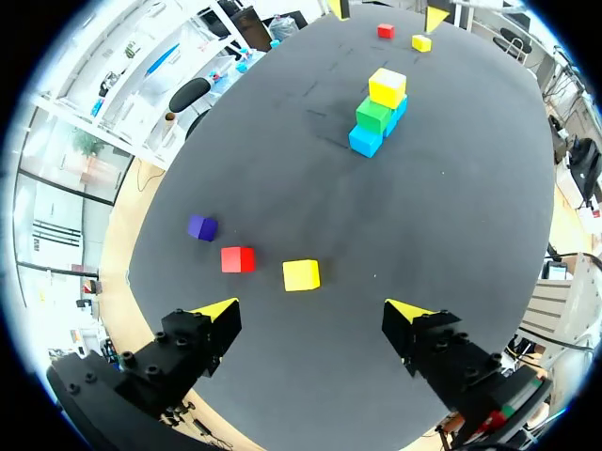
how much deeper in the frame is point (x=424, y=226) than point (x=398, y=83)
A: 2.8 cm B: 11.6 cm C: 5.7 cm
C
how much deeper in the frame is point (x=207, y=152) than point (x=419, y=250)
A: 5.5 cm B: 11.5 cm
B
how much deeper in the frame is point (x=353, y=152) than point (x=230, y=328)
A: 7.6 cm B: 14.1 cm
B
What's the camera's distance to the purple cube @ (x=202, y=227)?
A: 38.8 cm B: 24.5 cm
B
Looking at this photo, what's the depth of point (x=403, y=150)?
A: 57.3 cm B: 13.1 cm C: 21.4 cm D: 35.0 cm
C
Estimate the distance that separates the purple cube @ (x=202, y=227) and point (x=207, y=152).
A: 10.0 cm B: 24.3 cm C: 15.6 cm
C
